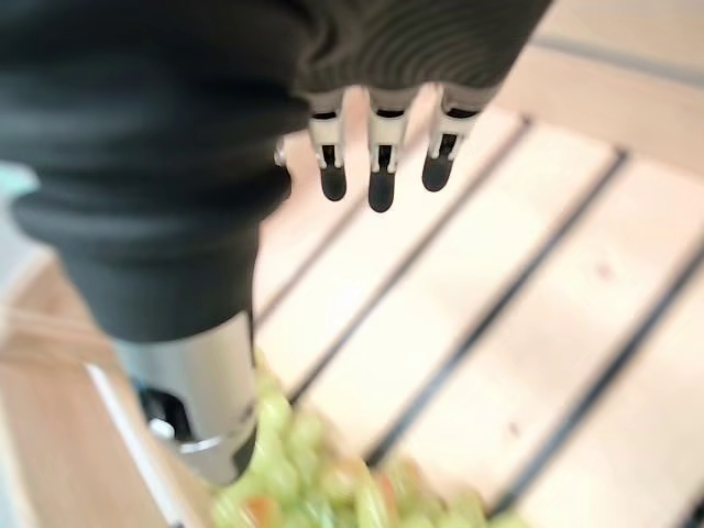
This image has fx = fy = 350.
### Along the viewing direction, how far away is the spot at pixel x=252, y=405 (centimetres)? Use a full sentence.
The spot at pixel x=252, y=405 has a depth from the camera of 8.0 centimetres.

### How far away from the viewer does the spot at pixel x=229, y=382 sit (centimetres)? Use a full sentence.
From the viewpoint of this photo, the spot at pixel x=229, y=382 is 6.9 centimetres away.

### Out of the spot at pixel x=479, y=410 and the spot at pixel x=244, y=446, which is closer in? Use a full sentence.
Between the spot at pixel x=479, y=410 and the spot at pixel x=244, y=446, the one that comes first in depth is the spot at pixel x=244, y=446.

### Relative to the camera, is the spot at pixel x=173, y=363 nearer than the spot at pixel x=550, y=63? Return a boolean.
True

